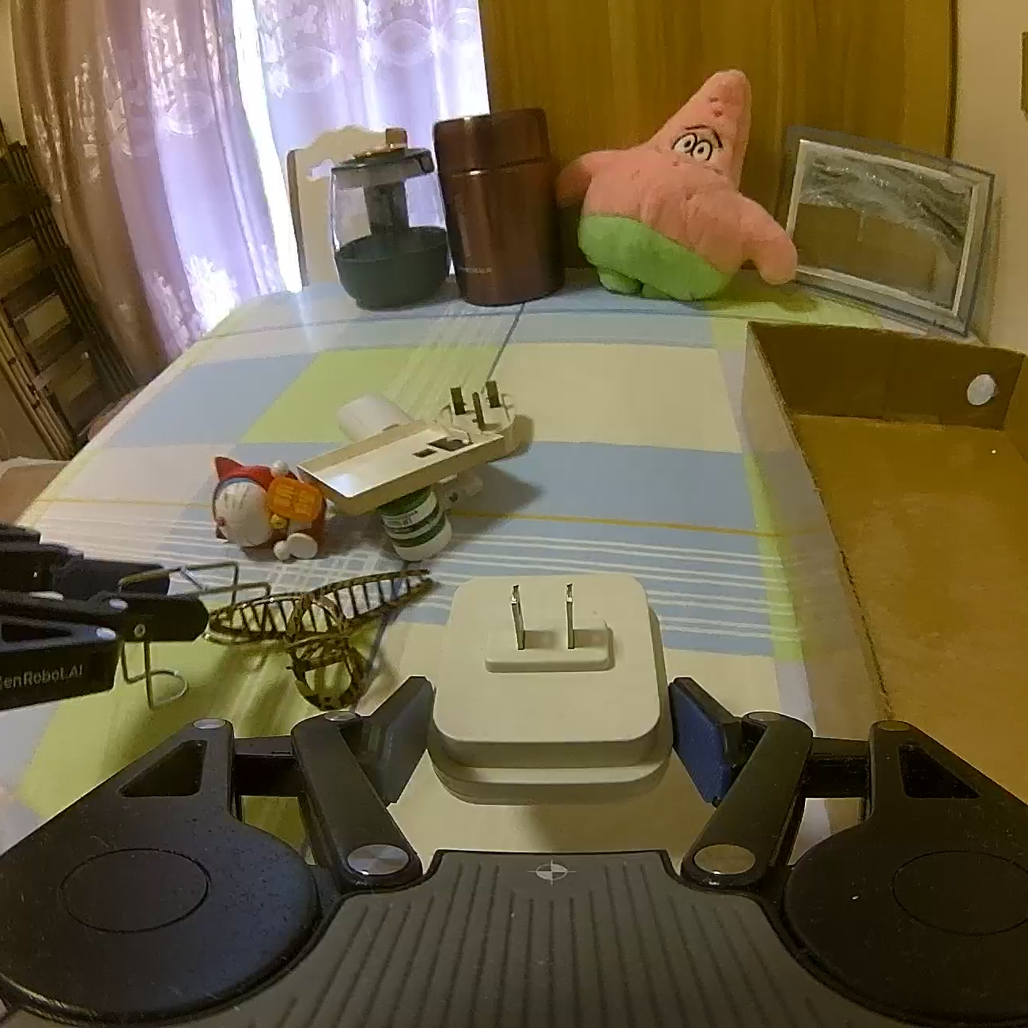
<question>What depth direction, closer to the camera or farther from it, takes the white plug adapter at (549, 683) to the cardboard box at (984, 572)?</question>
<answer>farther</answer>
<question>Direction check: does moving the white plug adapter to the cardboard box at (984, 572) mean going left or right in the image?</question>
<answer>right</answer>
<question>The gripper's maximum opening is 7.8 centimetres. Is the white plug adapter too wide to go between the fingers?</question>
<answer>nope</answer>
